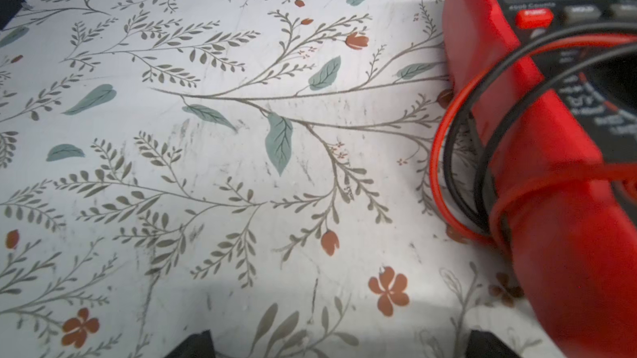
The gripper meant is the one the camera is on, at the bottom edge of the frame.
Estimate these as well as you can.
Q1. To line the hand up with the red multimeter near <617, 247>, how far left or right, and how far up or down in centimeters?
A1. Right by 6.0 cm, up by 5.2 cm

